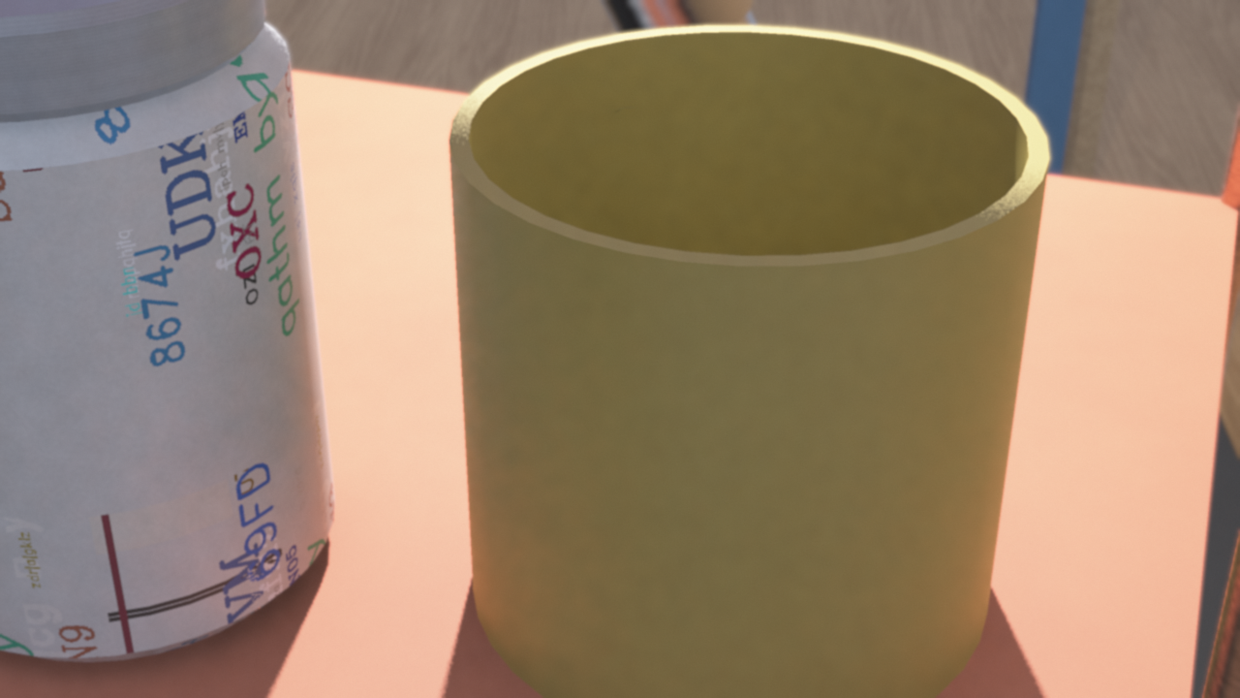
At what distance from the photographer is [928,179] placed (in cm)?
29.8

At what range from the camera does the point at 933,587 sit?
0.27 metres

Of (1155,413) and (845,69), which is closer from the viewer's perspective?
(845,69)

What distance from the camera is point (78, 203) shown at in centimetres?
24.1

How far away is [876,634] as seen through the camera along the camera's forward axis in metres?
0.26

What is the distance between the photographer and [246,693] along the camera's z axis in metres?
0.28

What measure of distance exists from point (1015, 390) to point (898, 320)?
45 mm

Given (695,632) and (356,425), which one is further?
(356,425)

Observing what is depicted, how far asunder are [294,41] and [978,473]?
12.802ft

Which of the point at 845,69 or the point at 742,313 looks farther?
the point at 845,69

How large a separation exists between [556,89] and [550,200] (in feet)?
0.07

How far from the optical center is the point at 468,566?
1.019 ft

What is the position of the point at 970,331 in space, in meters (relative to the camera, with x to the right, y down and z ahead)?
(0.050, -0.003, 0.245)

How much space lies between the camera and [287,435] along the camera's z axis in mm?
285

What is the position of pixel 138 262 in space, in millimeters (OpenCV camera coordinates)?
(-70, -13, 250)

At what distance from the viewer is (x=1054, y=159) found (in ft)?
9.78

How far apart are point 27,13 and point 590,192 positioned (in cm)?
10.8
